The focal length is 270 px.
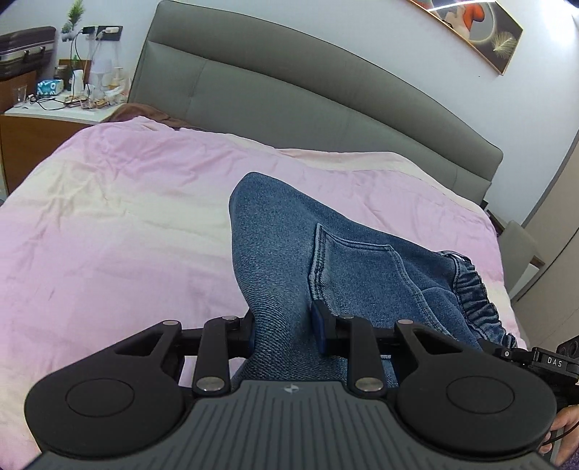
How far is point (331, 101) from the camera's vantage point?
106.3 centimetres

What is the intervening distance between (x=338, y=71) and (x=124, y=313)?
116.5cm

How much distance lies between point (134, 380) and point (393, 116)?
4.379 feet

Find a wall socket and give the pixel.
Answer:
(103, 30)

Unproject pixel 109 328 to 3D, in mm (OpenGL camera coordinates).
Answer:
(-249, -115, -293)

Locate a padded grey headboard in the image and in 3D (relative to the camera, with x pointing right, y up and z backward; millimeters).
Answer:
(289, 97), at (-18, 604, -1017)

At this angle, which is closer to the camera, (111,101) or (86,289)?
(86,289)

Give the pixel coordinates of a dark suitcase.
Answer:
(26,49)

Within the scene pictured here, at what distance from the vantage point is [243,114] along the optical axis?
39.93 inches

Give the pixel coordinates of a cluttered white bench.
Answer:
[54,108]

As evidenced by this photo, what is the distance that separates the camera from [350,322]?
0.10 meters

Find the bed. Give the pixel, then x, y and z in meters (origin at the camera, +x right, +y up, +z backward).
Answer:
(108, 216), at (-0.338, 0.048, -0.412)

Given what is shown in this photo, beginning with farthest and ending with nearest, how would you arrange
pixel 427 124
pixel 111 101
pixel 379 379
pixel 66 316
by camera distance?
pixel 427 124 → pixel 111 101 → pixel 66 316 → pixel 379 379

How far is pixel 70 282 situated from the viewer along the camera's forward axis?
30.6 centimetres

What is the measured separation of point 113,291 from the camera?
13.07 inches

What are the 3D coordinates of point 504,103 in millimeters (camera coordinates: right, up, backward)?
(1259, 837, -1092)

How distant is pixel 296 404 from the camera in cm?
5.5

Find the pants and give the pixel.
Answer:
(325, 260)

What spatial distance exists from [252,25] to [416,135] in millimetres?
918

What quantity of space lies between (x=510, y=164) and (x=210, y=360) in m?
2.00

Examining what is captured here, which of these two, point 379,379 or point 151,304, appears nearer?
point 379,379

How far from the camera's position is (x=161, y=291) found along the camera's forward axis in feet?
1.17

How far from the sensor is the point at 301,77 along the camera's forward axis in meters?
1.01
